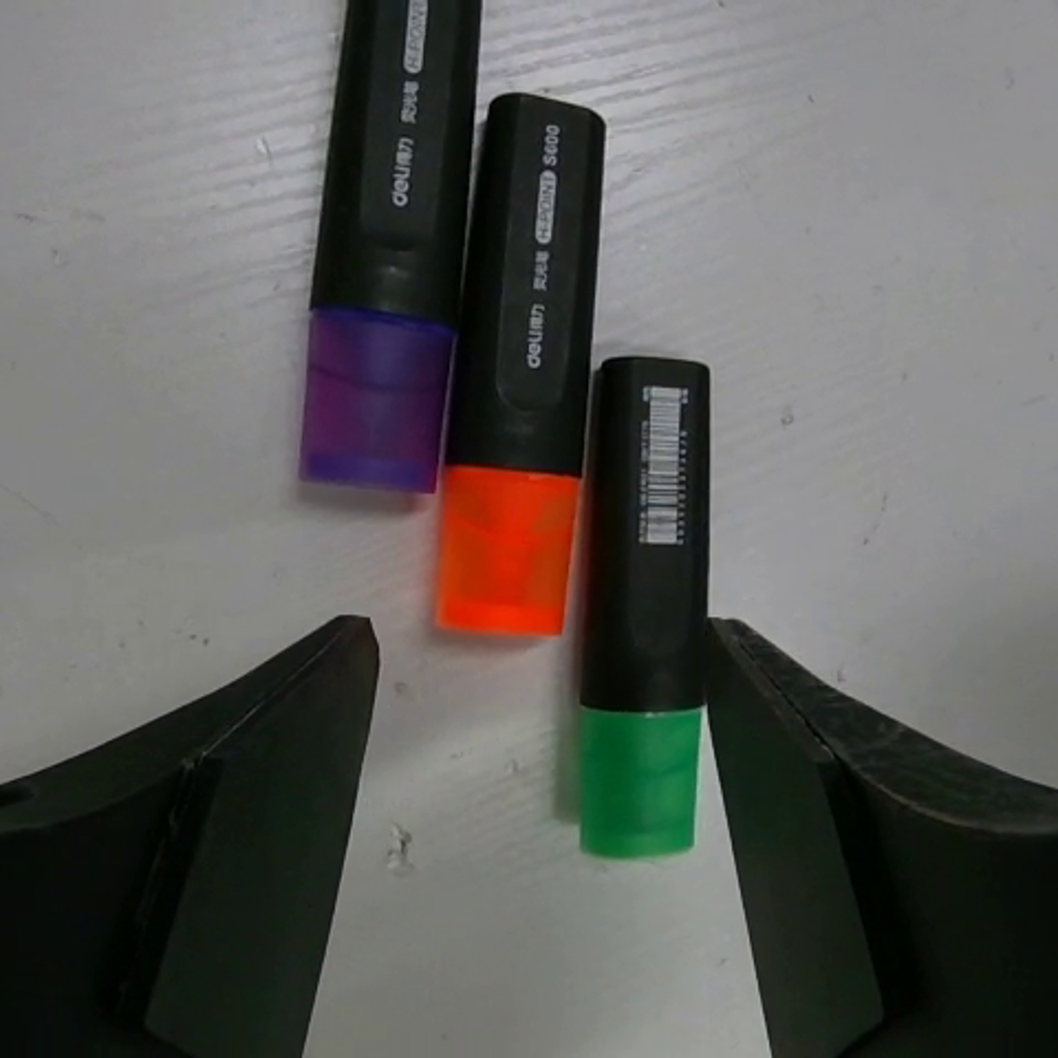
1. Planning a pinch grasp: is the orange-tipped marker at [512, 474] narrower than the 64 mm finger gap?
Yes.
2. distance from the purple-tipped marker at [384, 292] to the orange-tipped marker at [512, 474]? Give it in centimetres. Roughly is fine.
4 cm.
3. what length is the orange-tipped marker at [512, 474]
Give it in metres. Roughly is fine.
0.10 m.
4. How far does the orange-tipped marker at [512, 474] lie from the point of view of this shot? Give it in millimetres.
167 mm.
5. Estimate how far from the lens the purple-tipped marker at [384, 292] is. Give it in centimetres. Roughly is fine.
16 cm.
